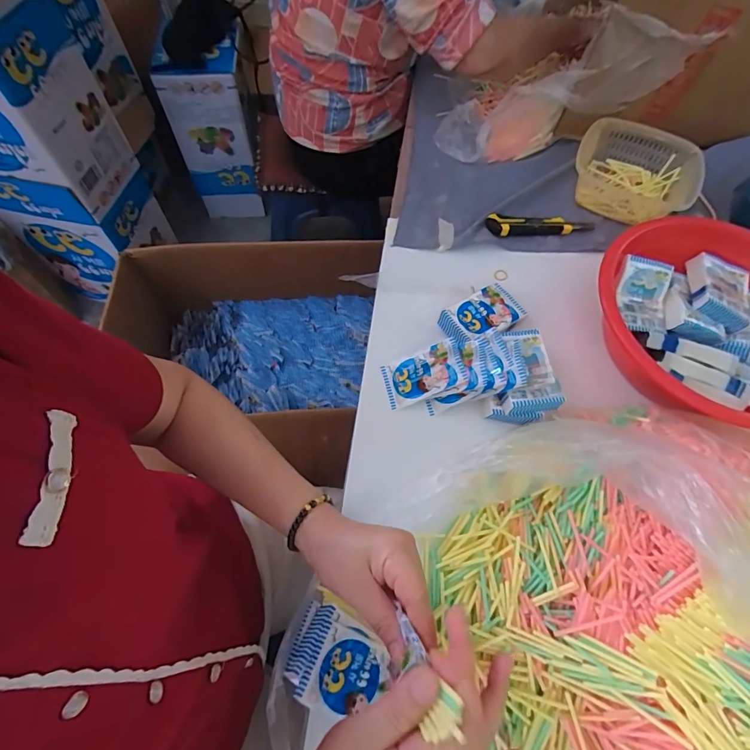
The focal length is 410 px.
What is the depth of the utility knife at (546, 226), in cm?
66.0
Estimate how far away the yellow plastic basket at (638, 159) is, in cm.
69.5
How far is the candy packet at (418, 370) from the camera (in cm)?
51.5
